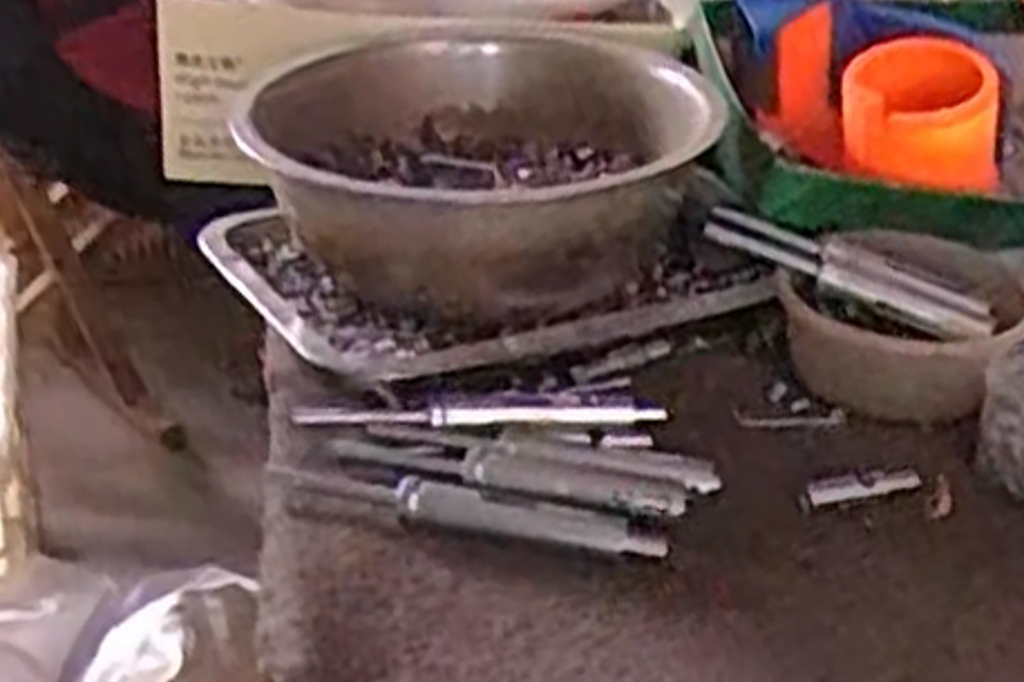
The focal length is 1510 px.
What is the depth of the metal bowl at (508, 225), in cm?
73.3
